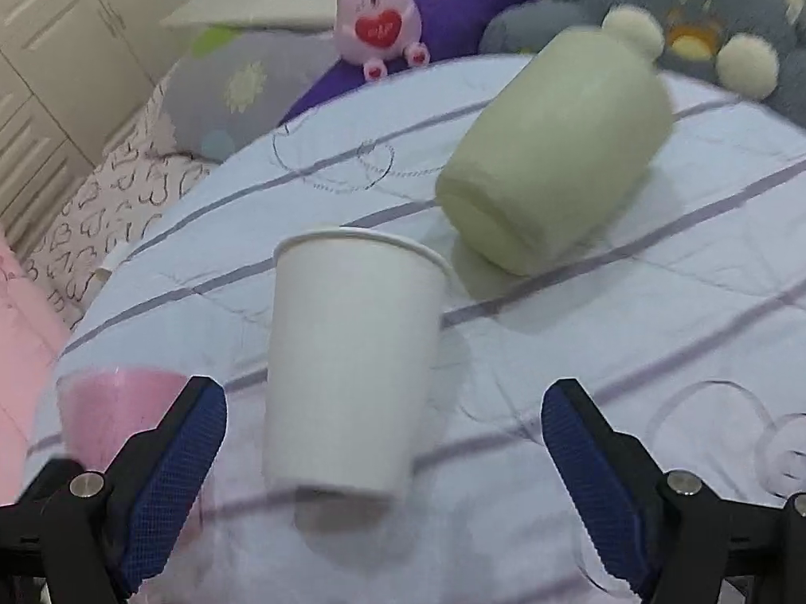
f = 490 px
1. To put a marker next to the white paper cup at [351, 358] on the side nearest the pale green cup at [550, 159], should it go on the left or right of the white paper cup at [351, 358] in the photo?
Right.
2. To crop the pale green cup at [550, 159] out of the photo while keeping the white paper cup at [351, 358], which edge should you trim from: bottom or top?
Top.
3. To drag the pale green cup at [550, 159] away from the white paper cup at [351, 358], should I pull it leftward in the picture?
No.
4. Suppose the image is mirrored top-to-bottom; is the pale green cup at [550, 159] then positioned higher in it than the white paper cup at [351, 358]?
No.
